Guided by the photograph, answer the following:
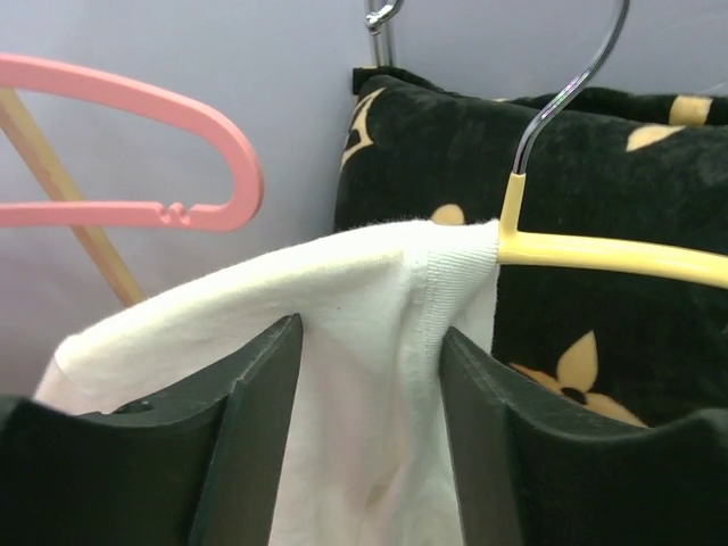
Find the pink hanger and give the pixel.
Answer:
(125, 93)

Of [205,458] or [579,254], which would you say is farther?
[579,254]

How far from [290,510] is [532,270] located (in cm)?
34.9

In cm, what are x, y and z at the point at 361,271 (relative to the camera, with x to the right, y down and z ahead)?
(-0.3, -0.2, 12.5)

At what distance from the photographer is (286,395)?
0.120 metres

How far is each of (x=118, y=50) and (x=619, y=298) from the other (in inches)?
22.39

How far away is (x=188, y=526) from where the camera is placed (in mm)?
66

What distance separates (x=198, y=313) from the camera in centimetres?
13.7

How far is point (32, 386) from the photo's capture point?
0.528 metres

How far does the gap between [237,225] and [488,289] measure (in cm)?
17.2

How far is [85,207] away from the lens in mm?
284

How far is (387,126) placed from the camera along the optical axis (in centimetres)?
58.9

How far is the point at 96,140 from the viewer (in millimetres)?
488

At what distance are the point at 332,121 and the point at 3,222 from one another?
0.508 m

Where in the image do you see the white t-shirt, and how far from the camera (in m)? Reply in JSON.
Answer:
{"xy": [216, 313], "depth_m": 0.137}

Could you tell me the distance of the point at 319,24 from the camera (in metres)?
0.638

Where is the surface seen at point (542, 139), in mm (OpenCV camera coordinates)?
(180, -145, 465)

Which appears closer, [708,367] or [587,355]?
[708,367]

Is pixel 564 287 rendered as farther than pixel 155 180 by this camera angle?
No
